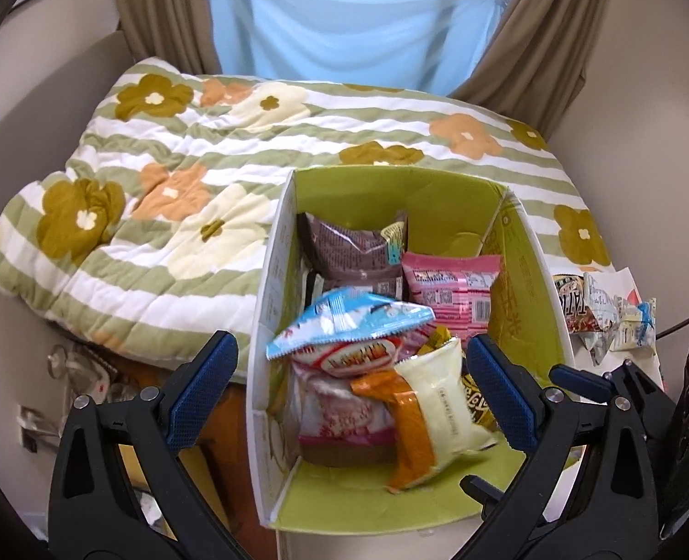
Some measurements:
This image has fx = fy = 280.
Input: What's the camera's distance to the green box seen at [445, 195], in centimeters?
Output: 30.6
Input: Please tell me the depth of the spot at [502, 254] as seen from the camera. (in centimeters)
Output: 30.6
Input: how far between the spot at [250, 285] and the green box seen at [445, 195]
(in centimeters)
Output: 38.9
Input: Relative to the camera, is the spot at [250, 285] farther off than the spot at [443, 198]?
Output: yes
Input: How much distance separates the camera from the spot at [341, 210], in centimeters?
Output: 30.4
